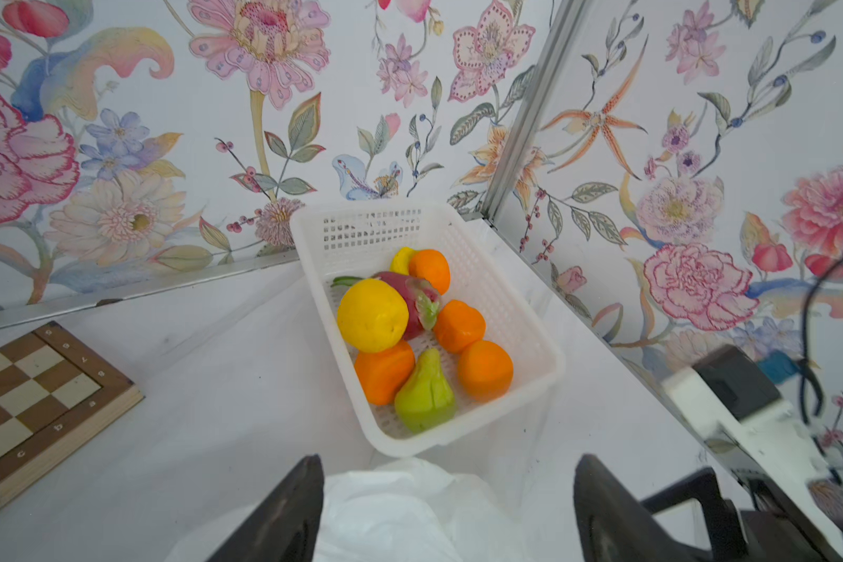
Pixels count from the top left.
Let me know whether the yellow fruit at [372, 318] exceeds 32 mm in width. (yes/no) yes
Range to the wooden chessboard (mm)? 328 mm
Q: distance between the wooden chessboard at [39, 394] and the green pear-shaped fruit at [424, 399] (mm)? 360 mm
